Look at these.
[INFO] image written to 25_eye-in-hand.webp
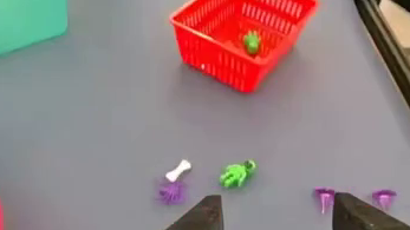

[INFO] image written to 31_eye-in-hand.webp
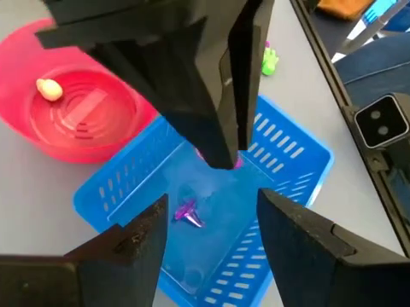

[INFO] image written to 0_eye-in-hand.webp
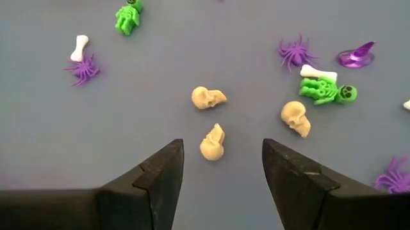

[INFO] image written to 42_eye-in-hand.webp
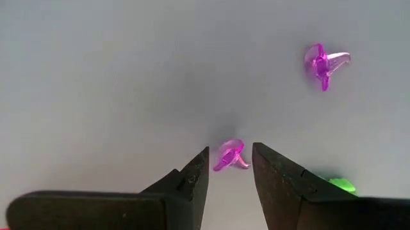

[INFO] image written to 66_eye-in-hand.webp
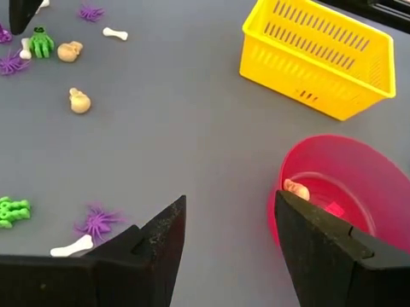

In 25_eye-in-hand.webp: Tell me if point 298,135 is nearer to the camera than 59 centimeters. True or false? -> True.
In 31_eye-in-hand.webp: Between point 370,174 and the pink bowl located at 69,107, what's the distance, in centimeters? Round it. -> 31
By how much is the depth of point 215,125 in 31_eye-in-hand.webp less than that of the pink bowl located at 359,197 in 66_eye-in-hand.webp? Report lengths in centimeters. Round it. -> 15
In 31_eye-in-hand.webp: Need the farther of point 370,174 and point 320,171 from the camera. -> point 370,174
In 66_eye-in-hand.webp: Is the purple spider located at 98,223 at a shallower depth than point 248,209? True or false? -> True.
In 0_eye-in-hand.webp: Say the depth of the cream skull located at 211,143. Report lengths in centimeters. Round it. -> 14
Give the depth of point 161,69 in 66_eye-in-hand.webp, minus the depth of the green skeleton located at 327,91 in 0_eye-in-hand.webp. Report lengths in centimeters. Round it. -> 14
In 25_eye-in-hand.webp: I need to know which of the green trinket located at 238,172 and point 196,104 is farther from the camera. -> point 196,104
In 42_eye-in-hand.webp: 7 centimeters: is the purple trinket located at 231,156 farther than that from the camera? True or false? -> True.
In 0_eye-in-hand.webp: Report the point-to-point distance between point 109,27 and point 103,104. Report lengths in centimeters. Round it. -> 7
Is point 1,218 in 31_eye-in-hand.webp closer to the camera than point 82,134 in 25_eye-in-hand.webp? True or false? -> True.
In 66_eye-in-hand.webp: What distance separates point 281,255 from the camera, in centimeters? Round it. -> 21
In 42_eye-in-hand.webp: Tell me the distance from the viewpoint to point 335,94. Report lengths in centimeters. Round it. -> 11
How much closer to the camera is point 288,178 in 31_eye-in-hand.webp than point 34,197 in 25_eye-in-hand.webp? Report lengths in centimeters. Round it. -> 8
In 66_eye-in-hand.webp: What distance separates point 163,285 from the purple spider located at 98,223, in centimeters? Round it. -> 13
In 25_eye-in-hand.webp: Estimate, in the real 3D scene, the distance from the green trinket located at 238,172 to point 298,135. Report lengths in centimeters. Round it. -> 9
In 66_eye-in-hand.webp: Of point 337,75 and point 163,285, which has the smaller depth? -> point 163,285
